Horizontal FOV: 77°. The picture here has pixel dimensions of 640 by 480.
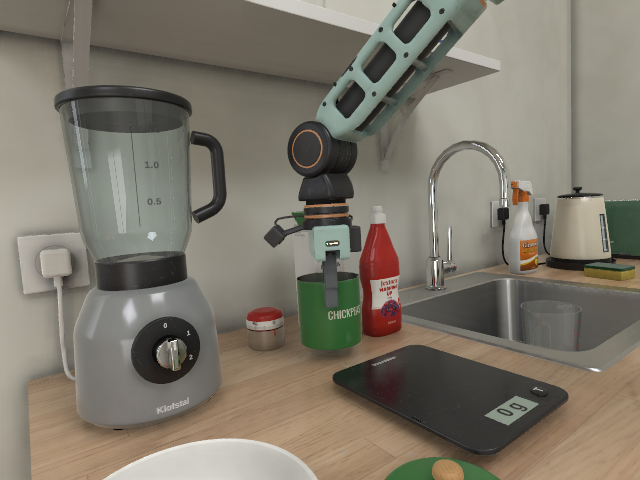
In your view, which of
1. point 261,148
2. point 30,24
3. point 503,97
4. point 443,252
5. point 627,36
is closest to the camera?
point 30,24

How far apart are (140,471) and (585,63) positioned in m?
1.926

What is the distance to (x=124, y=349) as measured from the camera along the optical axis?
0.426 metres

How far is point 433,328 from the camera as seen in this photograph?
28.23 inches

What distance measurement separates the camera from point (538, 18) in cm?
144.3

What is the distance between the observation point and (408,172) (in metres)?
1.067

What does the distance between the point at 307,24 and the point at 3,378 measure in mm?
674

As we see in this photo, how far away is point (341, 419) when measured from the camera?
438 mm

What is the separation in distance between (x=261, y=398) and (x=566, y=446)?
323mm

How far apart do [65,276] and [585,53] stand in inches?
73.71

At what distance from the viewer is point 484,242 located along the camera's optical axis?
129.0cm

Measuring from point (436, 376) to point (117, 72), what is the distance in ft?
2.157

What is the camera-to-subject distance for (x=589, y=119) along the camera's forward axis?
62.01 inches

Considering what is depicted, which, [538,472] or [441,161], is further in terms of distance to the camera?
[441,161]

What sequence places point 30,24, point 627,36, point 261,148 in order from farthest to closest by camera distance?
point 627,36 → point 261,148 → point 30,24

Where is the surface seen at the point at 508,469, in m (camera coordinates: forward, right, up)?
(0.343, 0.160, -0.195)

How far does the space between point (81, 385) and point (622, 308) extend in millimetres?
1048

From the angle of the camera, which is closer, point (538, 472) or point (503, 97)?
point (538, 472)

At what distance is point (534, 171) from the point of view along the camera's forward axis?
4.805 feet

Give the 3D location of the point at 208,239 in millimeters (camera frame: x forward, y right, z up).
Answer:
(750, -207, 1)

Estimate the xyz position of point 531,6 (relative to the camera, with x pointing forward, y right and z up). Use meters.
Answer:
(1.411, 0.738, 0.815)

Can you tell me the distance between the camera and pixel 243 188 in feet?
2.584

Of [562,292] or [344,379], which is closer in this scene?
[344,379]
